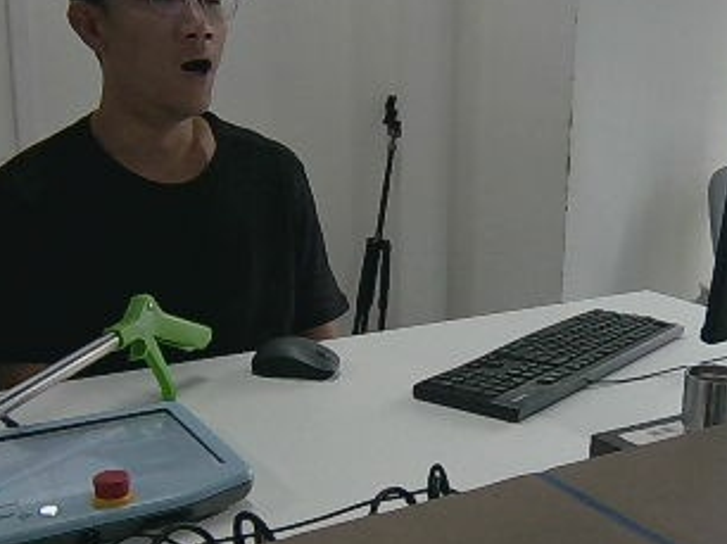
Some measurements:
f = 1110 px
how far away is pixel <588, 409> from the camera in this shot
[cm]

120.6

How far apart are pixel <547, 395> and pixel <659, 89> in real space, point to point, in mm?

1490

